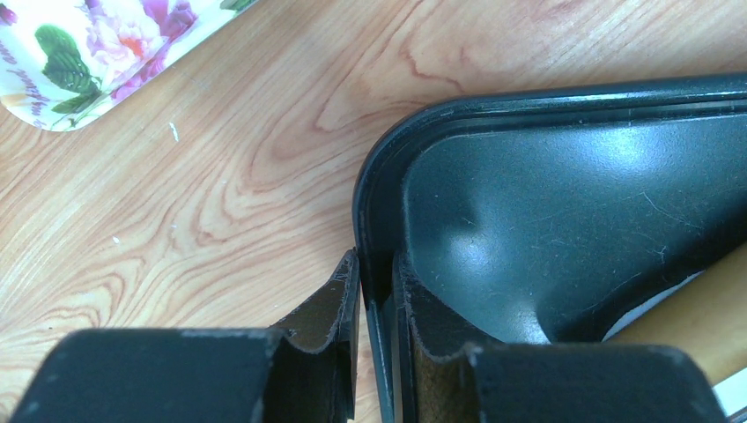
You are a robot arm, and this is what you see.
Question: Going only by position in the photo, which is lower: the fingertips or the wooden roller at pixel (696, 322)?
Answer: The wooden roller at pixel (696, 322) is lower in the photo.

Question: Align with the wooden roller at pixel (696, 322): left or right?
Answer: That's right.

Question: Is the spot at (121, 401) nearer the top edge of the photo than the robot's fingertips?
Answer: No.

